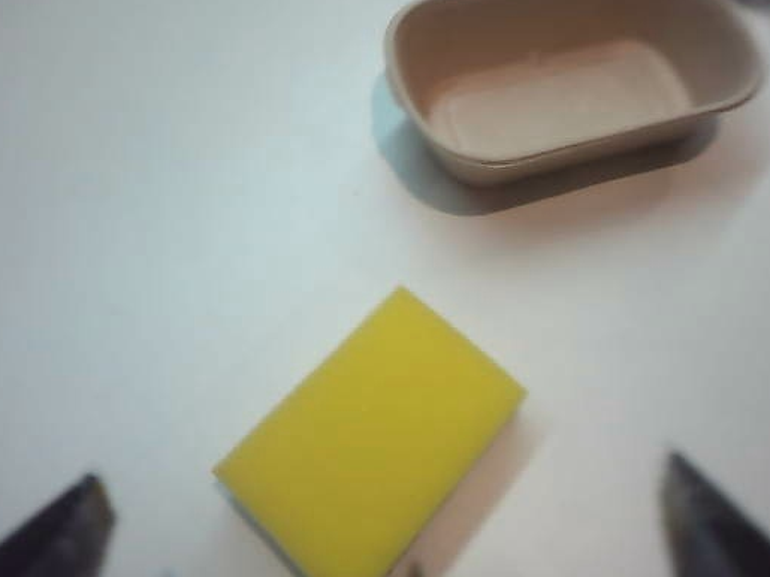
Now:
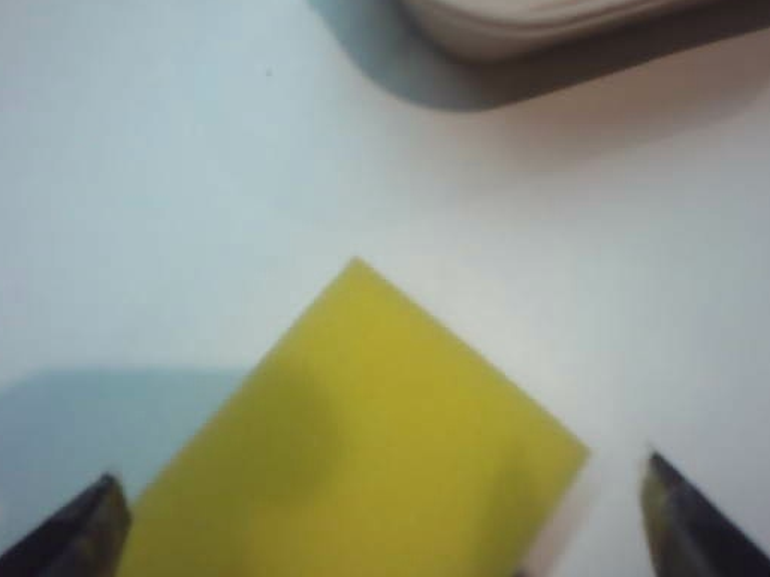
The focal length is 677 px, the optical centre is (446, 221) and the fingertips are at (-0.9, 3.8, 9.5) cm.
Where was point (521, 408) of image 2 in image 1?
[486, 365]
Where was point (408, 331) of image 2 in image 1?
[425, 323]
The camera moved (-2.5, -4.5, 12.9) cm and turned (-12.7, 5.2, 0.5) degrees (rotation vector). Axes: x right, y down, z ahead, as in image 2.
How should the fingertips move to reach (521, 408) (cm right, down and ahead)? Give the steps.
In image 1: (486, 365)
Lens distortion: small
Corrected for the turn = (486, 365) rotated by (12.7, -5.2, -0.5) degrees = (425, 213)
Shift in y = 213 - 408 = -195 px
Pixels from centre = 213 - 221 = -8 px
Depth = (focal length * move down - pixels from centre * move ahead) / shift = (677 * (-4.5) - (-8) * 12.9) / (-195) = (-3046.5 - (-103.2)) / (-195) = -2943.3 / (-195) = 15.1 cm
Right of the camera = (x - centre x) * depth / focal length = (521 - 446) * 15.1 / 677 = 1.7 cm
Down from the camera = (y - centre y) * depth / focal length = (408 - 221) * 15.1 / 677 = 4.2 cm
From the fingertips = (right, down, depth) - fingertips = (1.7, 4.2, 15.1) - (-0.9, 3.8, 9.5) = (2.6, 0.4, 5.6) cm
Between the fingers? no
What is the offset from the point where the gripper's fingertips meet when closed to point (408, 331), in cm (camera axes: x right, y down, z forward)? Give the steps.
In image 1: (425, 323)
Lens distortion: small
Corrected for the turn = (425, 323) rotated by (12.7, -5.2, -0.5) degrees = (364, 173)
Shift in y = 173 - 331 = -158 px
Pixels from centre = 173 - 221 = -48 px
Depth = (focal length * move down - pixels from centre * move ahead) / shift = (677 * (-4.5) - (-48) * 12.9) / (-158) = (-3046.5 - (-619.2)) / (-158) = -2427.3 / (-158) = 15.4 cm
Right of the camera = (x - centre x) * depth / focal length = (408 - 446) * 15.4 / 677 = -0.9 cm
Down from the camera = (y - centre y) * depth / focal length = (331 - 221) * 15.4 / 677 = 2.5 cm
From the fingertips = (right, down, depth) - fingertips = (-0.9, 2.5, 15.4) - (-0.9, 3.8, 9.5) = (0.0, -1.3, 5.9) cm
Between the fingers? no
